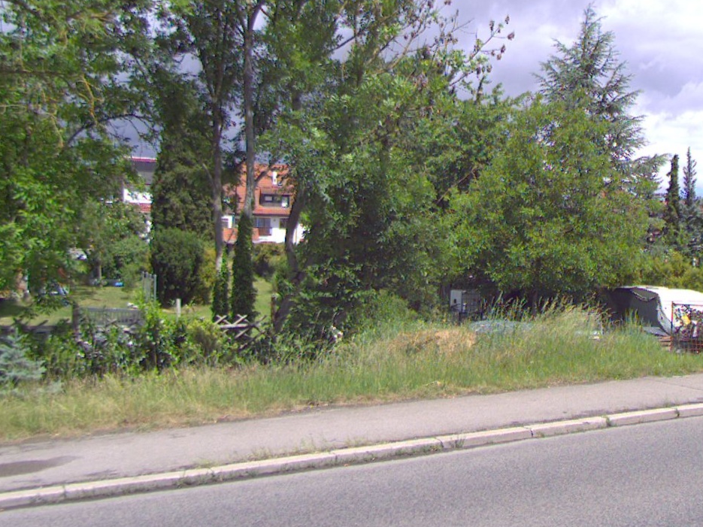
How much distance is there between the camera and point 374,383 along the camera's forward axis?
30.1 feet

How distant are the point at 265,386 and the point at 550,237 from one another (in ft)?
57.2

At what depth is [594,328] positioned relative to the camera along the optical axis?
12.9 meters

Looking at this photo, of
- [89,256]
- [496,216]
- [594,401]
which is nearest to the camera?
[594,401]

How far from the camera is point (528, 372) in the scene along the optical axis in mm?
9787

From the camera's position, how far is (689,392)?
28.6ft

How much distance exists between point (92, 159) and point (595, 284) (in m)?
19.0

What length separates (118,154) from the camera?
2606cm

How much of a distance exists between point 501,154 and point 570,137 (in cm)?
402

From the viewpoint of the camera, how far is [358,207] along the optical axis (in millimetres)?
12037

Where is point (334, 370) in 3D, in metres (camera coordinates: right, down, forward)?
(-0.19, 1.27, 9.28)

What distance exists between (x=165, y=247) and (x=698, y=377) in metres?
39.8

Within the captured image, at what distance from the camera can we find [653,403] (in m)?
7.83

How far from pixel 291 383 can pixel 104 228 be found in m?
49.8

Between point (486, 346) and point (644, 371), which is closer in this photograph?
point (644, 371)

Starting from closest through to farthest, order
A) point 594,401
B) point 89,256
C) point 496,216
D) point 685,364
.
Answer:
point 594,401 < point 685,364 < point 496,216 < point 89,256

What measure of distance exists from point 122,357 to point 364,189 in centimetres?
457

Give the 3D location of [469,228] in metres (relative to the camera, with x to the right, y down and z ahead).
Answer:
(4.18, -1.19, 25.70)

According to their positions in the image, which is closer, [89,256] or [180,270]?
[180,270]

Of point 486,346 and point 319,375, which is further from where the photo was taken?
point 486,346

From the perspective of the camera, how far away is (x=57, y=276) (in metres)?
21.3

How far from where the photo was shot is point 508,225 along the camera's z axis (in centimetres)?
2582

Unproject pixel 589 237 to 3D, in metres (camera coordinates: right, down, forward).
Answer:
(8.21, -0.87, 24.74)
